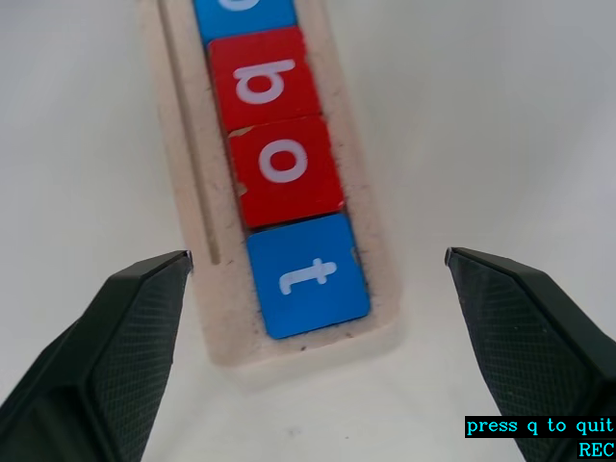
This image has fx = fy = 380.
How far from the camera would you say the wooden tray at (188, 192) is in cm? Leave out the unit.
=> 12.4
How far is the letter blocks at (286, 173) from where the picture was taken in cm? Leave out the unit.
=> 11.8
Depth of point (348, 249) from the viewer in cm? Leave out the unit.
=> 11.5
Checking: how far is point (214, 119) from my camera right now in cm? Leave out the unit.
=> 12.5
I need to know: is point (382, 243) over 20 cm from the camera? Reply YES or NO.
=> NO
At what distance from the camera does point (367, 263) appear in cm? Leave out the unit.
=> 12.9
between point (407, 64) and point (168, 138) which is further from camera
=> point (407, 64)
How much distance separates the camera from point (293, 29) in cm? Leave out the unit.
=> 12.7
